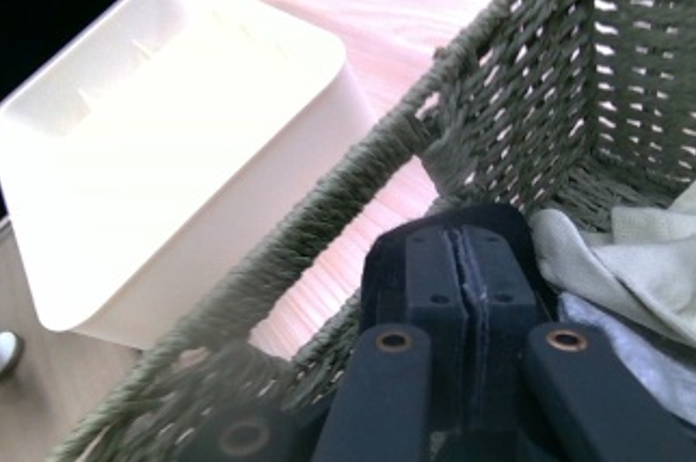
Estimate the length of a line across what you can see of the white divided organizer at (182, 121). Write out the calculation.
Actual span ≈ 19.8 cm
Opposite edges: (29, 273), (287, 15)
Apparent span = √((287 − 29)² + (273 − 15)²) = 365 px
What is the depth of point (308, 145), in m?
0.238
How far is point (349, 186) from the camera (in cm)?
13.5
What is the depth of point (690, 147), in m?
0.190
